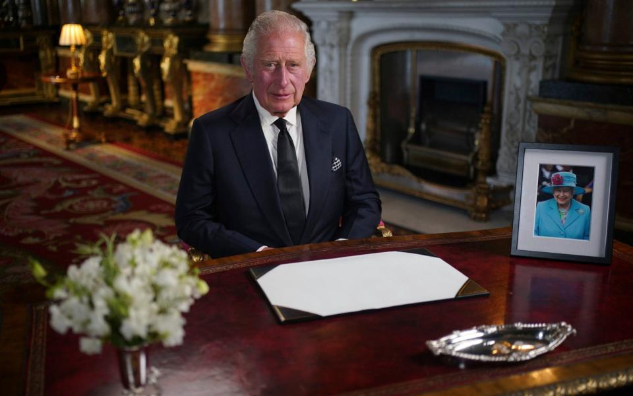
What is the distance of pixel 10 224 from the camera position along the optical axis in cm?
449

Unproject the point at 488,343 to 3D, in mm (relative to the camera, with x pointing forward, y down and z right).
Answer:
(1220, 279, 329)

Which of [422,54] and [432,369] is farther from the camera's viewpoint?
[422,54]

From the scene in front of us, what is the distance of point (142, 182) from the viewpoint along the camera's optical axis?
18.8ft

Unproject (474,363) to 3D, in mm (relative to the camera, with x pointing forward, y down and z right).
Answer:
(1170, 305, 291)

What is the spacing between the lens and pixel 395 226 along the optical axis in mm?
4434

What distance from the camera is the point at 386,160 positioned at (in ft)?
18.7

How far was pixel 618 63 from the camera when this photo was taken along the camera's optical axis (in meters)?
3.70

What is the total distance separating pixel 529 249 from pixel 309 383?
2.75ft

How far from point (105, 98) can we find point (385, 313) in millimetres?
9810

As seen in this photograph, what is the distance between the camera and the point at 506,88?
433 cm

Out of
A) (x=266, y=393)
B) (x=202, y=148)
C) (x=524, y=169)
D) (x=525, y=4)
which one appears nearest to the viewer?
(x=266, y=393)

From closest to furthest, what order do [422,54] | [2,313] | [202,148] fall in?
[2,313]
[202,148]
[422,54]

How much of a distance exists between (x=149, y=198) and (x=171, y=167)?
1.16 meters

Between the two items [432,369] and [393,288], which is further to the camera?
[393,288]

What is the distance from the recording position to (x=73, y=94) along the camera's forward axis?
7.41 m

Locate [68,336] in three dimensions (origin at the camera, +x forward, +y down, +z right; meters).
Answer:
(1.27, 0.28, -0.49)

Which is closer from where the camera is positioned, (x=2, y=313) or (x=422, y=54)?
(x=2, y=313)

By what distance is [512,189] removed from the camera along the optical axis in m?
4.46

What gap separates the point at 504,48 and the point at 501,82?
0.40 meters

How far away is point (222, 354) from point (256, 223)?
0.95 metres

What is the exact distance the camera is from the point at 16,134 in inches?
317

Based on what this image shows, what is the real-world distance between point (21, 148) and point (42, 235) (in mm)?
3404
